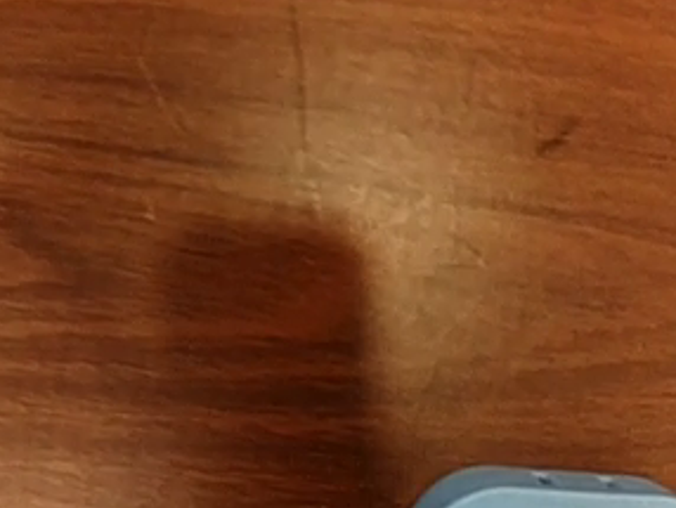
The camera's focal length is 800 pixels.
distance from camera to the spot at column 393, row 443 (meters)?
~0.140m

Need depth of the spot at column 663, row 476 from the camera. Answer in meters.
~0.141m

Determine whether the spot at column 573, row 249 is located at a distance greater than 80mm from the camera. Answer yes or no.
yes

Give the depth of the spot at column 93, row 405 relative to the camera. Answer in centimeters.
~13.9cm

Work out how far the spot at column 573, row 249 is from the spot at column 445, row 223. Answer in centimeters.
~2.4cm

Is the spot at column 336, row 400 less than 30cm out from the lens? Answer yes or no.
yes

